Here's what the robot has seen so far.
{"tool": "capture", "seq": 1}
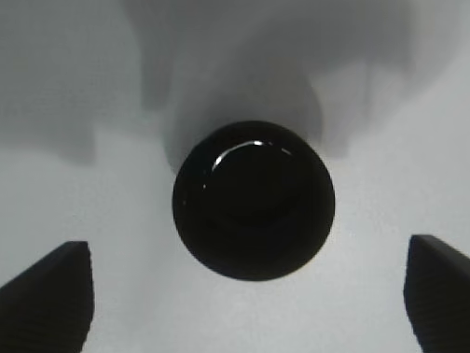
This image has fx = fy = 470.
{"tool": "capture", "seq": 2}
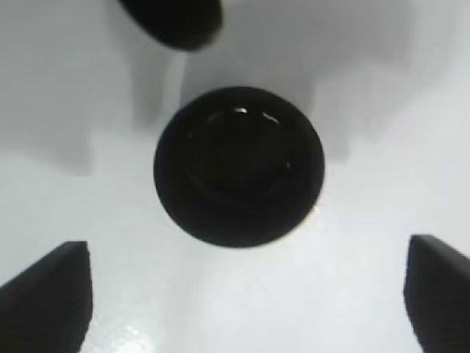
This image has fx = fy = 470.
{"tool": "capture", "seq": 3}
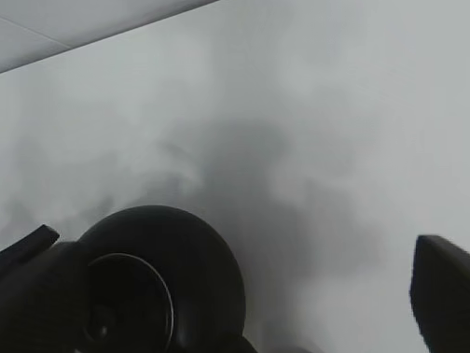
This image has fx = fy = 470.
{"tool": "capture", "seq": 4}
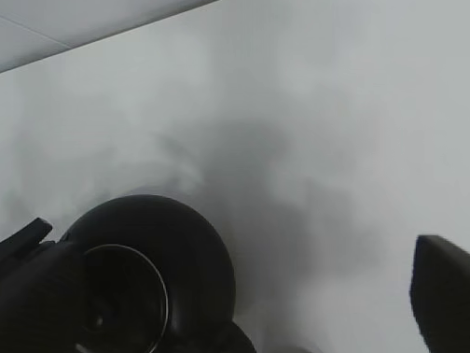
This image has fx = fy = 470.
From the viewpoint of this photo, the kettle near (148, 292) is 24.6cm away.
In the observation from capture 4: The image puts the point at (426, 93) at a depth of 32.9cm.
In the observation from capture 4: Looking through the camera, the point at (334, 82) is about 36.1cm away.
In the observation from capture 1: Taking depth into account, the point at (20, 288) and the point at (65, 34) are 10.4cm apart.
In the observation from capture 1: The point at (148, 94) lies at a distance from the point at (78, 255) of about 8.0cm.
